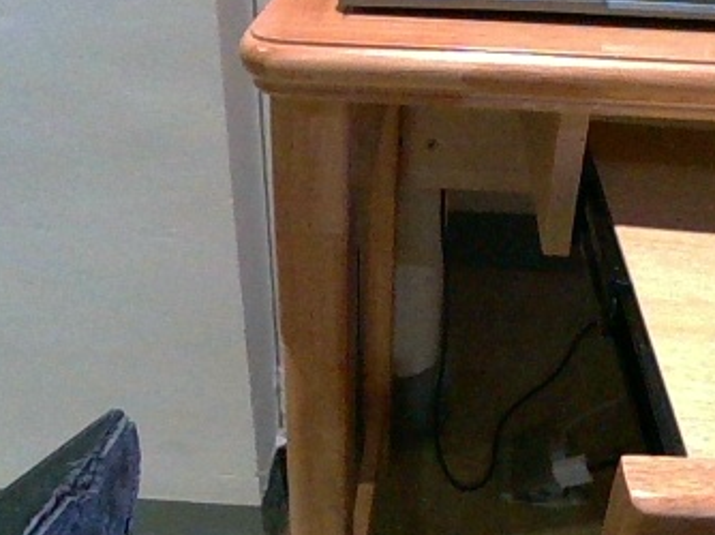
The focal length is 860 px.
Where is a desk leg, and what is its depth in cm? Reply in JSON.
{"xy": [311, 131], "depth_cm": 39.3}
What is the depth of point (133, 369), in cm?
84.0
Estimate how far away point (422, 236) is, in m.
0.996
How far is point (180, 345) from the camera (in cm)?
82.3
